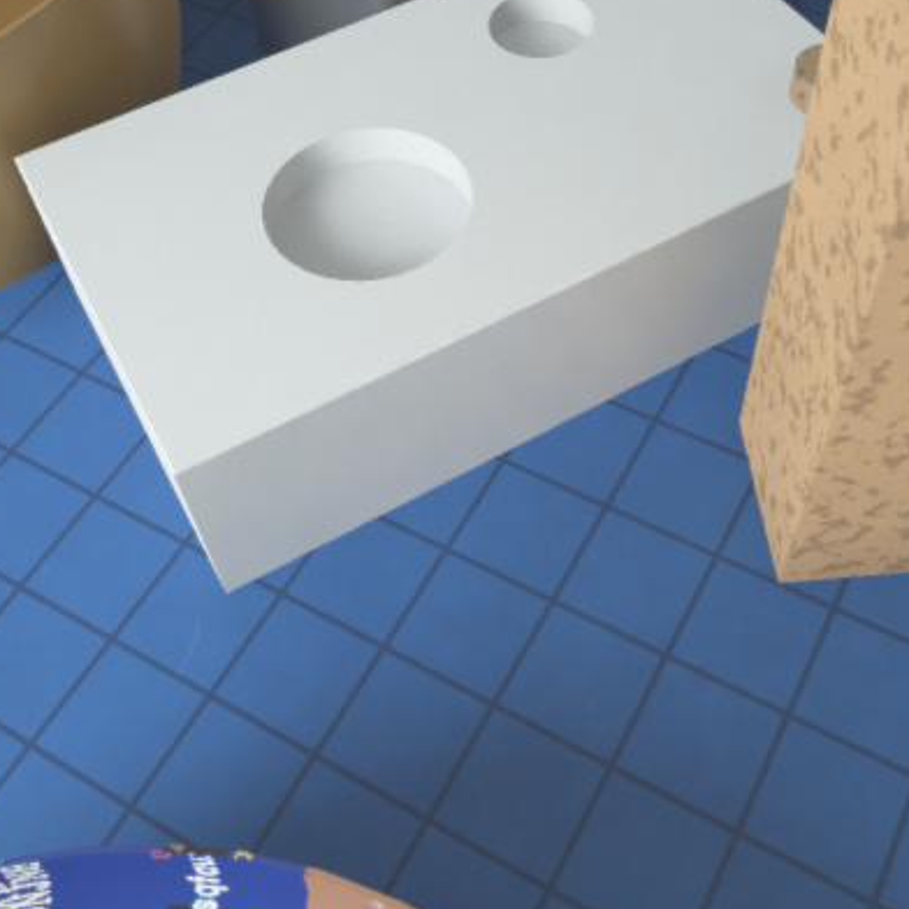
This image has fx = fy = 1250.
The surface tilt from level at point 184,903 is 60°.
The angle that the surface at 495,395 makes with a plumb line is 0°.
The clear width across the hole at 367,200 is 4.4 cm.
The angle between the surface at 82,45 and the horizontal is 89°.
